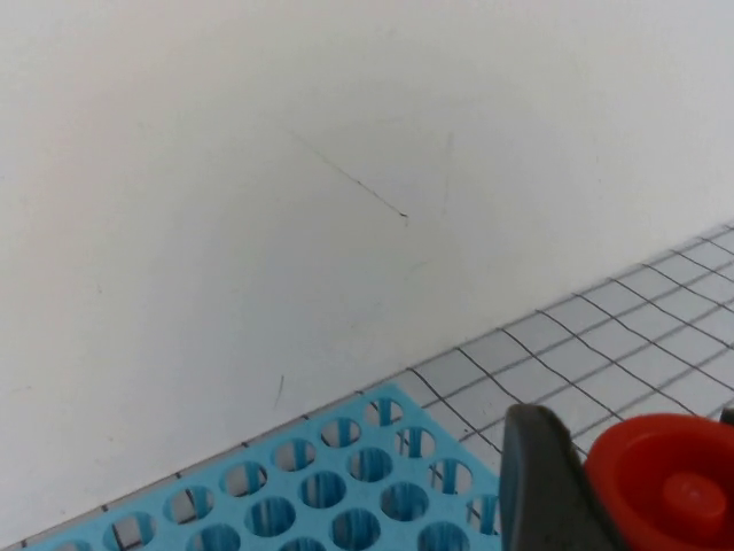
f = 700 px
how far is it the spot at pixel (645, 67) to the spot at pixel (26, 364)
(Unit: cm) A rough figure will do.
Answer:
52 centimeters.
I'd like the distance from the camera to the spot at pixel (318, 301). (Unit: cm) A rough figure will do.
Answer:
50 centimeters.
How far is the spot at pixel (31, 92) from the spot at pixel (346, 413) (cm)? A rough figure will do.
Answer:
26 centimeters.
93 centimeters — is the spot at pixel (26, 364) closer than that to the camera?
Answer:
Yes.
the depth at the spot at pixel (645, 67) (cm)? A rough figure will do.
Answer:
59 centimeters.
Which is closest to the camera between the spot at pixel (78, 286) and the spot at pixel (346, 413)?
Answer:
The spot at pixel (78, 286).
